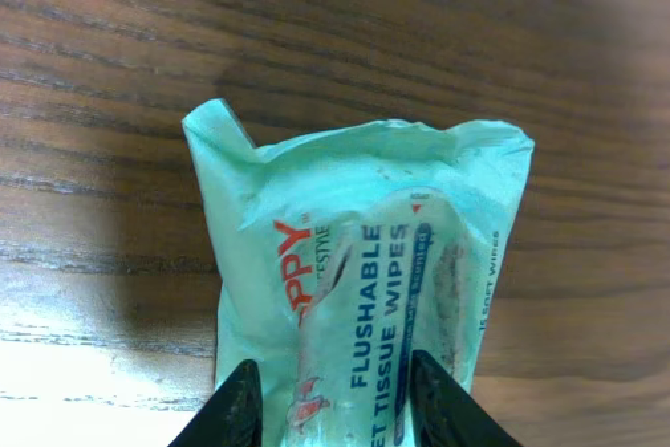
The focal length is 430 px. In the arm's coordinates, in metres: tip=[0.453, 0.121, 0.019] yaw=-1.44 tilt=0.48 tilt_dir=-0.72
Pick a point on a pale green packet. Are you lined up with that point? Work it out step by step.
Pale green packet: at (335, 212)
Spot straight below the gripper: (322, 395)
Gap right in the picture ≈ 0.001 m
Gap up in the picture ≈ 0.040 m
Picture right, in the arm's axes = (cos(yaw), sin(yaw)) = (cos(-1.44), sin(-1.44)) = (0.130, -0.991)
Picture up, in the arm's axes = (-sin(yaw), cos(yaw)) = (0.991, 0.130)
Move = gap right · picture right + gap up · picture up = 0.001 · (0.130, -0.991) + 0.040 · (0.991, 0.130) = (0.040, 0.004) m
New position = tip + move = (0.453, 0.121) + (0.040, 0.004) = (0.493, 0.125) m
Length of the move = √(0.040² + 0.004²) = 0.040 m
Lined up (within 0.02 m)? 0.040 ≥ 0.02, so no
